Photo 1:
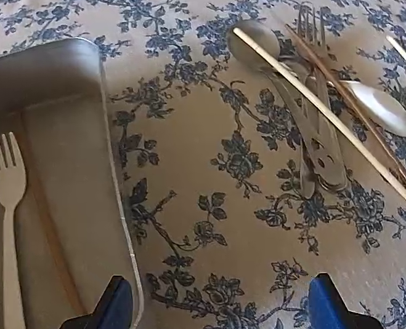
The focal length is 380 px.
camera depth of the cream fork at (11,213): 218 mm
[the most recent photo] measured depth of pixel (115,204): 227 mm
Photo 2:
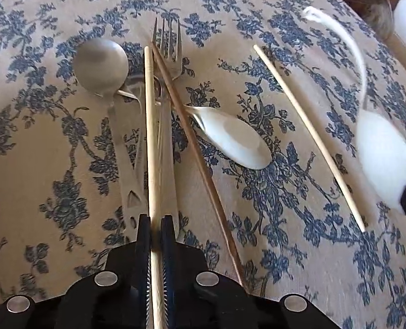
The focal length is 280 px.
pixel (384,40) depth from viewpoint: 1360 mm
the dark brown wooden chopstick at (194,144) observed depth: 194 mm
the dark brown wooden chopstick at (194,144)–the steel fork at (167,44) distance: 111 mm
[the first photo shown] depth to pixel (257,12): 358 mm
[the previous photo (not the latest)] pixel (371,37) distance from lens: 339 mm
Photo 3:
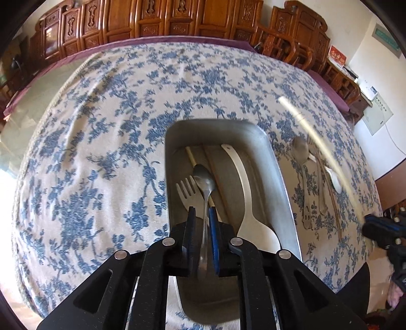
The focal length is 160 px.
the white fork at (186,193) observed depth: 180 mm
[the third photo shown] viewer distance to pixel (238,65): 385 mm
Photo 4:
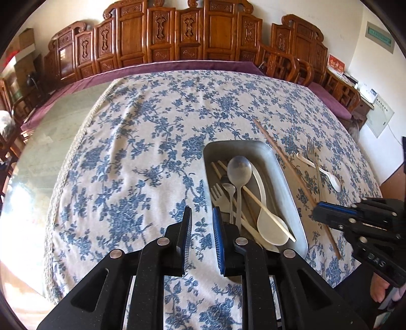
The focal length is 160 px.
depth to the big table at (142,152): 298 mm
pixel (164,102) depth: 401 mm
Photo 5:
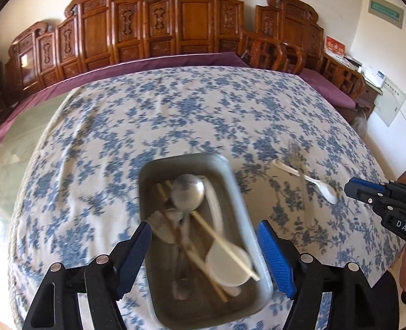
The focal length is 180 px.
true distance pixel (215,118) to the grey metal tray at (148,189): 228 mm
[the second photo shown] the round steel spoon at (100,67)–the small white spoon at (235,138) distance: 112 mm
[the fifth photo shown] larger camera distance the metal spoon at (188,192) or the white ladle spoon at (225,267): the metal spoon
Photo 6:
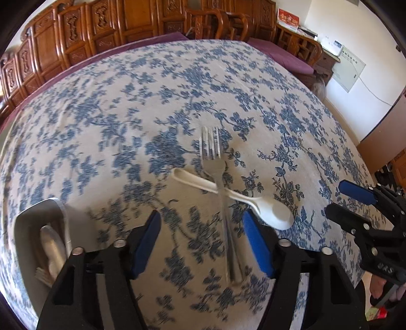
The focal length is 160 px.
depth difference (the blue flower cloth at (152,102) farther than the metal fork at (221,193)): 58 mm
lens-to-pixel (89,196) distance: 154 mm
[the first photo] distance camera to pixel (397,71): 308 mm
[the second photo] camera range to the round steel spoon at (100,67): 194 mm
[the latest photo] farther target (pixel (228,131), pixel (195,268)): pixel (228,131)
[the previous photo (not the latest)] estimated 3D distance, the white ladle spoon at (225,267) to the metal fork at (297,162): 244 mm
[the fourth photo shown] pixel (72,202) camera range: 222 mm
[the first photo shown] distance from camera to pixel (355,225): 217 mm
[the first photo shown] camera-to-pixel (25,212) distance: 223 mm
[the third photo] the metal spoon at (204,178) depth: 192 mm
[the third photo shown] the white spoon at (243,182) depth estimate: 180 mm
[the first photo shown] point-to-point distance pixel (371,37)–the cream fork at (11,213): 352 mm
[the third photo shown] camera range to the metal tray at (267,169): 182 mm
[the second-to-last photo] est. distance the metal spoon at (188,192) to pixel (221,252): 89 mm
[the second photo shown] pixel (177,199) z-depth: 179 mm
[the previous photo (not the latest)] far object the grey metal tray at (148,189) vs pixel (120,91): pixel (120,91)
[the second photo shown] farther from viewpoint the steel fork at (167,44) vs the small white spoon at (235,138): the steel fork
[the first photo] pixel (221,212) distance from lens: 224 mm
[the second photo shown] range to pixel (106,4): 259 mm
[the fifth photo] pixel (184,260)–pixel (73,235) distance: 180 mm
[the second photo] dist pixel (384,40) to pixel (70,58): 1825 mm
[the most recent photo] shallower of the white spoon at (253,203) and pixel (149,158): the white spoon at (253,203)
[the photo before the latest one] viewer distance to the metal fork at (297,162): 314 mm
